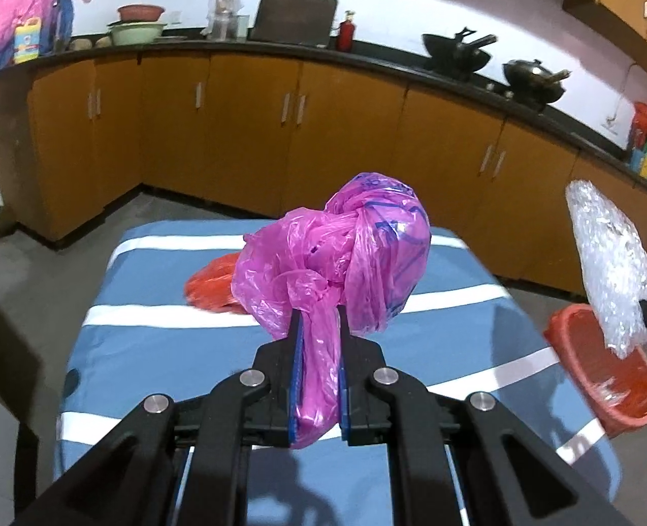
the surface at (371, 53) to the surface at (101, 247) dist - 156.0 cm
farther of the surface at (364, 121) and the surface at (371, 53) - the surface at (371, 53)
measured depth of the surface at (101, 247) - 106.4 cm
